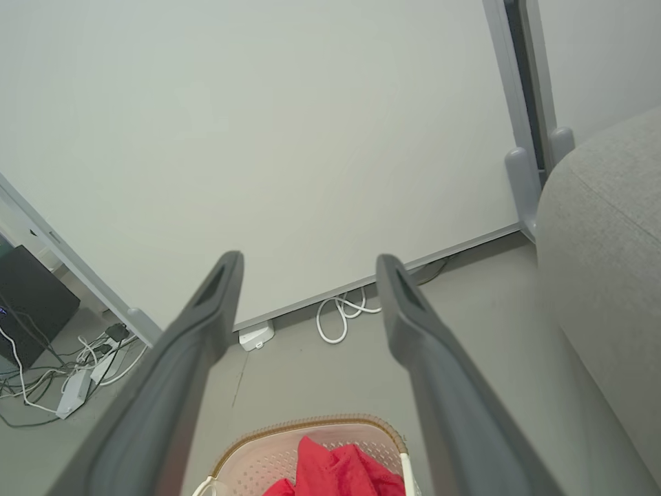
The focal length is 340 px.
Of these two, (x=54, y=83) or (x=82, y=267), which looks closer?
(x=54, y=83)

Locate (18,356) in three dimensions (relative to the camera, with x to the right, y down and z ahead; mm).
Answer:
(-1466, 511, 1456)

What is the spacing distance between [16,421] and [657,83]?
2.059m

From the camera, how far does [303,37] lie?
1.739 feet

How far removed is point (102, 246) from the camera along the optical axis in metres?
0.749

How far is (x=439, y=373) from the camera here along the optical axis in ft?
0.224

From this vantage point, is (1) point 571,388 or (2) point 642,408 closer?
(2) point 642,408

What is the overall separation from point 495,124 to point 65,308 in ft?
7.418

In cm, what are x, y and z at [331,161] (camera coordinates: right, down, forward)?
(0.1, -16.5, 64.1)

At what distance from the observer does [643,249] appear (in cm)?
25.8

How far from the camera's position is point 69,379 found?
1.187m

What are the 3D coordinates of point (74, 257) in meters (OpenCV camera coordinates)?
(-0.618, 0.024, 0.768)

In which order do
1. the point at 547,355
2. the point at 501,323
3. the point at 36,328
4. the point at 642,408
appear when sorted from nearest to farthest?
the point at 642,408 → the point at 547,355 → the point at 501,323 → the point at 36,328

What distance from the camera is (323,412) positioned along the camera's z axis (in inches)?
25.63

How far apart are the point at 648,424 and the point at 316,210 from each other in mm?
560

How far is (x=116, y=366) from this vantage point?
1139mm

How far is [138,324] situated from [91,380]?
514mm

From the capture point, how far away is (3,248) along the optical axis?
5.270ft

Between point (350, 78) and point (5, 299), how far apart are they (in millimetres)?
1937

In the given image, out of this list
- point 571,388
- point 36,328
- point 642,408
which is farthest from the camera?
point 36,328

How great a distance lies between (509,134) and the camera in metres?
0.616

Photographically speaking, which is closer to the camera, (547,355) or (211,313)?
(211,313)

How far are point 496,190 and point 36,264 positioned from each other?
2247 millimetres
